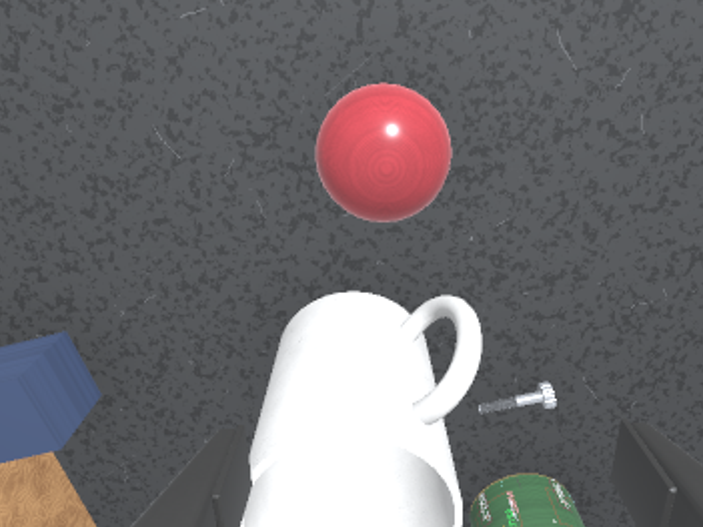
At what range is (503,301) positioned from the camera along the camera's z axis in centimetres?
27.2

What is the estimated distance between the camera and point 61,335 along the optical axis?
0.280 metres

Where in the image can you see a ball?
(383, 153)

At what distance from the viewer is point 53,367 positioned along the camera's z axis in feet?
0.879

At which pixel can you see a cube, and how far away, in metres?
(19, 399), 0.249 metres

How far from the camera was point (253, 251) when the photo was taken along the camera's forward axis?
26.4 cm

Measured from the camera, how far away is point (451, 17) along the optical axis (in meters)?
0.219

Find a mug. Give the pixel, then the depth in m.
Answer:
(357,487), 0.252 m

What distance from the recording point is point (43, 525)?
665mm

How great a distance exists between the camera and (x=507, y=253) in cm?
26.1

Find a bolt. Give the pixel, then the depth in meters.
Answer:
(523,399), 0.285 meters

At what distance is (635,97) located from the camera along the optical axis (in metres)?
0.230
